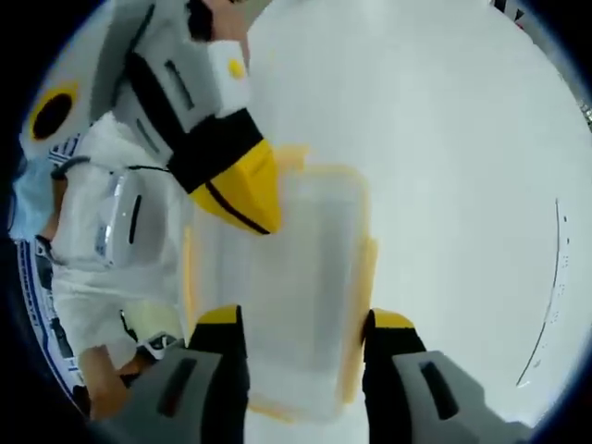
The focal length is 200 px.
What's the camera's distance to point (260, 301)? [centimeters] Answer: 18.8 cm
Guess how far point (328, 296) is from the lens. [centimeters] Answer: 16.8 cm
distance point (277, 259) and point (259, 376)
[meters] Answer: 0.155 m
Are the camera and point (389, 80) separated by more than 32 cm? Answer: No
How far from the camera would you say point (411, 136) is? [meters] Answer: 0.158 m
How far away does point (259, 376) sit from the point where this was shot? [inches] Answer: 7.1 in
